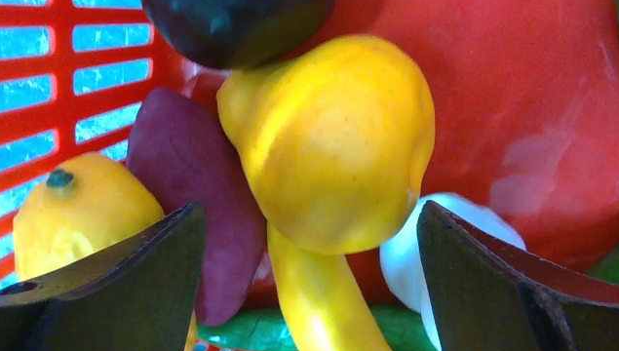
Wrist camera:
Length of the straight line joining the point at column 511, row 70 and the point at column 248, row 174 (cm)?
Around 11.1 cm.

Say the depth of the point at column 511, row 70. [cm]
Close to 16.5 cm.

Is the point at column 397, row 16 or the point at column 423, row 98 the nearer one?
That would be the point at column 423, row 98.

How much distance separates the camera from the point at column 401, row 179 (cm)?
The depth is 13.5 cm.

How far apart are the point at column 423, row 98 and the point at column 91, row 323 in real space, point to point (cm)?
Looks like 11.2 cm.

Which is nearest the camera out of the point at column 248, row 174 and the point at column 91, row 323?
The point at column 91, row 323.

What distance separates the point at column 401, row 179 from the point at column 492, row 272 (cm)?
5.3 cm

Given 10 cm, is the point at column 492, row 272 nearer the camera than that? (Y/N)
Y.

